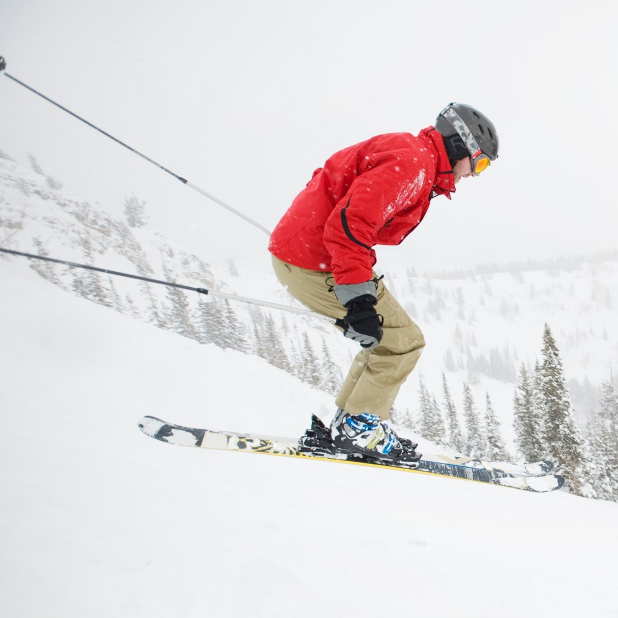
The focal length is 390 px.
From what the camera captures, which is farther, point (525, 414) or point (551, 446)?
point (525, 414)

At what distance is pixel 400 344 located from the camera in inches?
138

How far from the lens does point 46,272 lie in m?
49.9

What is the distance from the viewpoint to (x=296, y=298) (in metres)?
3.63

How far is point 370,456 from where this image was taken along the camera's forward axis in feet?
12.5

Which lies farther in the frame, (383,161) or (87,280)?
(87,280)

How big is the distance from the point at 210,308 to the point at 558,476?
44.2 meters

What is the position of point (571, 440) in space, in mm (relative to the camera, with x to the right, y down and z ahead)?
(13658, 6866, 20531)

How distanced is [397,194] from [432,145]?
31.0 inches

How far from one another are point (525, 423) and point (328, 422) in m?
16.1

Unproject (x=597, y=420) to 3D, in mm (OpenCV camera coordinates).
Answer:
(34037, 13190, 46500)

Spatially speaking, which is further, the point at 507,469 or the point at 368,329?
the point at 507,469

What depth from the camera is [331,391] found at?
2000 inches

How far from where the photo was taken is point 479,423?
136 ft

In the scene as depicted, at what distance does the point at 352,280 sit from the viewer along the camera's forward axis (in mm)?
2814

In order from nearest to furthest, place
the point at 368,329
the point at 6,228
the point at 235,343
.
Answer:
the point at 368,329 → the point at 235,343 → the point at 6,228

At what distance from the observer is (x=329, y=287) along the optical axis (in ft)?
11.0

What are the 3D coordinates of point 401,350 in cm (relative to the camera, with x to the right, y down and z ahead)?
(82, 37, 352)

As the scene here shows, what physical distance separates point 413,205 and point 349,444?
7.41 ft

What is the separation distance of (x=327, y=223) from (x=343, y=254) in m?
0.29

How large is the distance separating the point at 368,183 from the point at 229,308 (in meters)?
44.5

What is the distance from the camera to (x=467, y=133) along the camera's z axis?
337cm

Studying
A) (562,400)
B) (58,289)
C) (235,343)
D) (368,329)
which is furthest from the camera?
(235,343)
